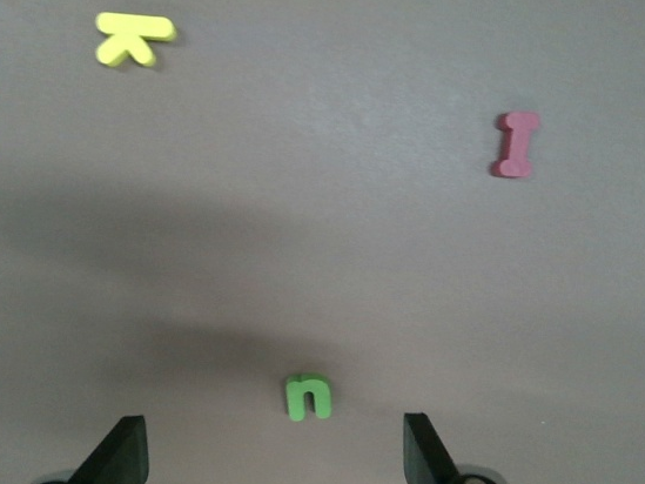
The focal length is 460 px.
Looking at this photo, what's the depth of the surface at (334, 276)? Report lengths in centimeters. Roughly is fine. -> Roughly 24 centimeters.
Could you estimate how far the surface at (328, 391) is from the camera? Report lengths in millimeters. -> The camera is 242 millimeters from the surface at (328, 391).
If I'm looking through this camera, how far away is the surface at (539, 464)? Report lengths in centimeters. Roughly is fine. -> The surface at (539, 464) sits about 27 centimeters away.
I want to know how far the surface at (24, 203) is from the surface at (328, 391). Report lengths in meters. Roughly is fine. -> Just about 0.18 meters.
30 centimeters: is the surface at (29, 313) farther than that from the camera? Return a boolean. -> false
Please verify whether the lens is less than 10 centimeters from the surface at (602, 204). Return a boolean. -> false
